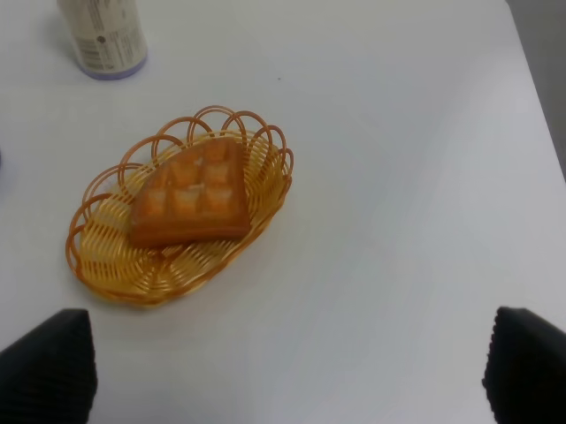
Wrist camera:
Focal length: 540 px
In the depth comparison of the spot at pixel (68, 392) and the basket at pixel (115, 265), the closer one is the spot at pixel (68, 392).
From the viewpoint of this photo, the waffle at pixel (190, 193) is 37.3 cm away.
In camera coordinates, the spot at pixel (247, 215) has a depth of 38.0 cm.
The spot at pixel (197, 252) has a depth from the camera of 38.7 cm.
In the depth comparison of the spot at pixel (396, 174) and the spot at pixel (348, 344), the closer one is the spot at pixel (348, 344).
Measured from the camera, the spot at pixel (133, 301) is 33.8 cm away.
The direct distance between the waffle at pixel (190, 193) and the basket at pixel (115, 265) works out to 7.3 cm.
